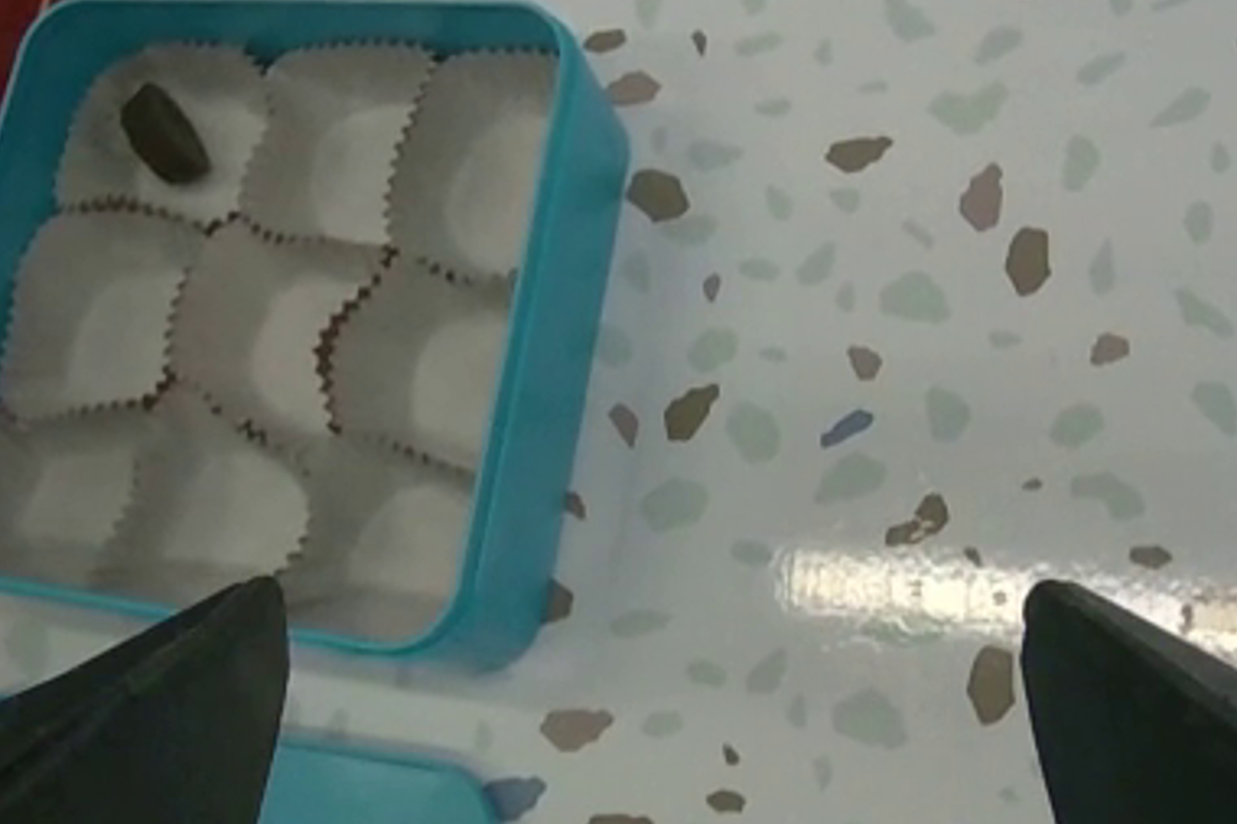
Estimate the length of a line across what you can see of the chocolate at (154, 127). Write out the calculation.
Actual span ≈ 3.6 cm
Edges: (130, 94), (194, 180)
Span in pixels = √((194 − 130)² + (180 − 94)²) = 107 px
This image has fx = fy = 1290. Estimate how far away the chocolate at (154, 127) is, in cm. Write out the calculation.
Depth = focal length × actual span / span in pixels = 1290 × 3.6 / 107 = 43.4 cm
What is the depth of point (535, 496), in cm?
35.2
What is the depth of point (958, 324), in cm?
36.2
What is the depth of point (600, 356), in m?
0.386
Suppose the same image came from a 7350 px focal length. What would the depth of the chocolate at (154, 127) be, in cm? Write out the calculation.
Depth = focal length × actual span / span in pixels = 7350 × 3.6 / 107 = 247.3 cm
